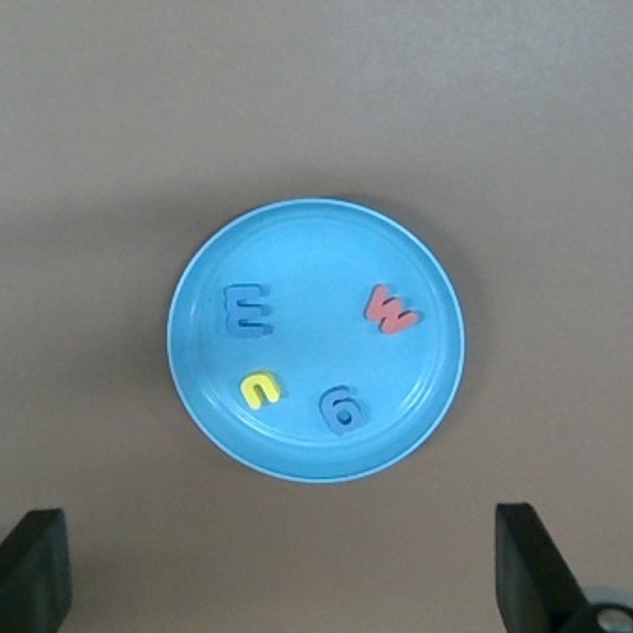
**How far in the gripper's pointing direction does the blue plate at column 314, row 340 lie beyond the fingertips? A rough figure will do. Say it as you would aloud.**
Thirteen inches.

